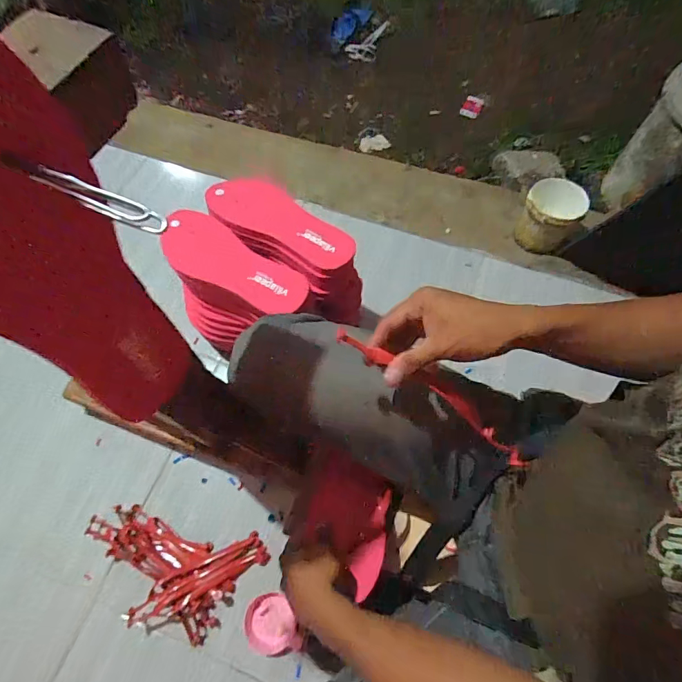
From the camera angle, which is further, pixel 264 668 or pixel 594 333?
pixel 264 668

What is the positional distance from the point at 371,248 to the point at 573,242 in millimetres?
463

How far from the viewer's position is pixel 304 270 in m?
0.579

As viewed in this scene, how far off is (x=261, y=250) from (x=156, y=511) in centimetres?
43.8

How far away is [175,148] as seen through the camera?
1.287 m

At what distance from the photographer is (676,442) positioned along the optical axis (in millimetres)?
207

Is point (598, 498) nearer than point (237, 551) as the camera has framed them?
Yes

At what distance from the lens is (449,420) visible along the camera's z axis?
0.407 meters

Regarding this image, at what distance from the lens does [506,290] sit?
820 millimetres

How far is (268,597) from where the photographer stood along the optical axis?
23.31 inches

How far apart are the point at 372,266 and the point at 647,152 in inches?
32.92

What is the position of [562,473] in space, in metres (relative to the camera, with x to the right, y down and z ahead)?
(0.197, 0.118, 0.362)

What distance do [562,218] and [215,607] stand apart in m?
0.953

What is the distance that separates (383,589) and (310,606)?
0.177 metres

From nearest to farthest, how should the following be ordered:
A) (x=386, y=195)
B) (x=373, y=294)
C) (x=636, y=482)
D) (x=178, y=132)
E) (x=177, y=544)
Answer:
(x=636, y=482), (x=177, y=544), (x=373, y=294), (x=386, y=195), (x=178, y=132)

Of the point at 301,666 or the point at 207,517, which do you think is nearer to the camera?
the point at 301,666

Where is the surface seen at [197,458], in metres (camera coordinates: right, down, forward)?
(-0.235, 0.192, 0.669)

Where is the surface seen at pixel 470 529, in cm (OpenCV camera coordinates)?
(13.3, 19.5, 42.0)

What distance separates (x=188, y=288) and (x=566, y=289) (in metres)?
0.696

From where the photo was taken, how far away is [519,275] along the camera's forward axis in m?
0.809

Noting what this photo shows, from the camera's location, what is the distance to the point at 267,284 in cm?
56.0

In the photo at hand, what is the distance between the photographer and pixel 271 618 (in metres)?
0.582

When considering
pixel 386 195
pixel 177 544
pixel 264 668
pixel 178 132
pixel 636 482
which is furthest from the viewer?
pixel 178 132
